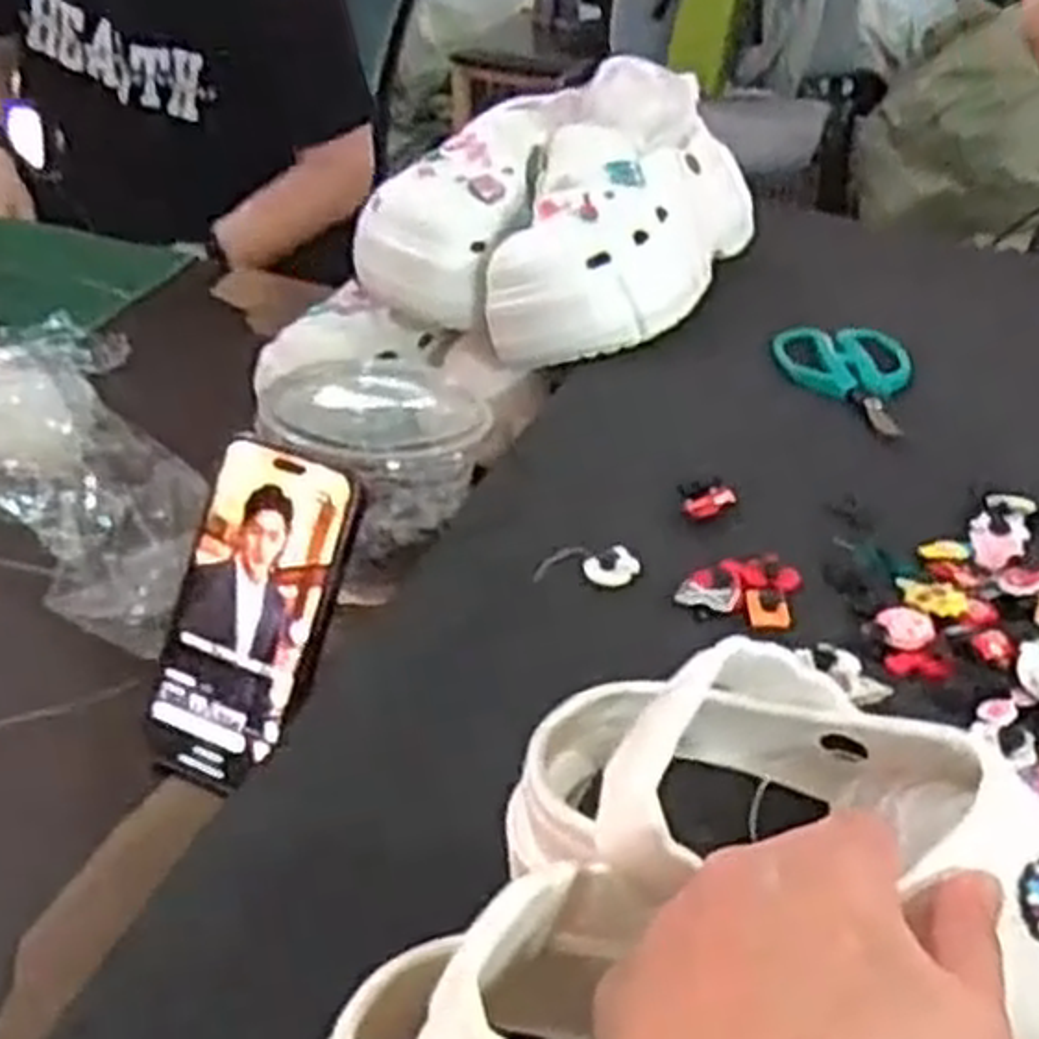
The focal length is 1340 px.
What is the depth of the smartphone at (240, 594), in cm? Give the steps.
Edge pixels: (303, 455), (198, 785)
Physical size across the line of sight ≈ 16.3 cm
Size in pixels = sqrt((303 - 198)^2 + (785 - 455)^2) = 346 px
Distance = focal length * physical size / size in pixels = 1340 * 16.3 / 346 = 63.1 cm
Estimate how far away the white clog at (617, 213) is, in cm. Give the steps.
Edge pixels: (613, 56), (613, 353)
Physical size across the line of sight ≈ 19.3 cm
Size in pixels = 353 - 56 = 297 px
Distance = focal length * physical size / size in pixels = 1340 * 19.3 / 297 = 87.1 cm
